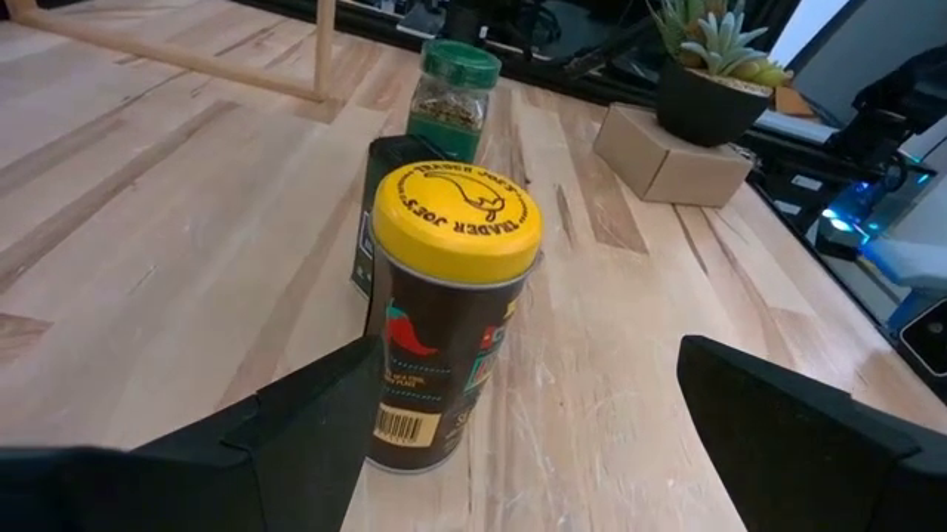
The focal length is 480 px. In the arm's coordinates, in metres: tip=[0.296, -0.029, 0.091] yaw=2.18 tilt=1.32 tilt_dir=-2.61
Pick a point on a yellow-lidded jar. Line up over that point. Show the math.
Yellow-lidded jar: at (443, 319)
Going straight down, the gripper lands: below the picture
Error right in the picture ≈ -0.016 m
Error up in the picture ≈ 0.024 m
Picture right, in the arm's axes = (cos(yaw), sin(yaw)) = (cos(2.18), sin(2.18)) = (-0.572, 0.820)
Picture up, in the arm's axes = (-sin(yaw), cos(yaw)) = (-0.820, -0.572)
Move = error right × picture right + error up × picture up = -0.016 × (-0.572, 0.820) + 0.024 × (-0.820, -0.572) = (-0.011, -0.027) m
Goal = tip + move = (0.296, -0.029) + (-0.011, -0.027) = (0.285, -0.056) m
Distance to move = √((-0.011)² + (-0.027)²) = 0.029 m
Lined up already (within 0.02 m)? 0.029 ≥ 0.02, so no
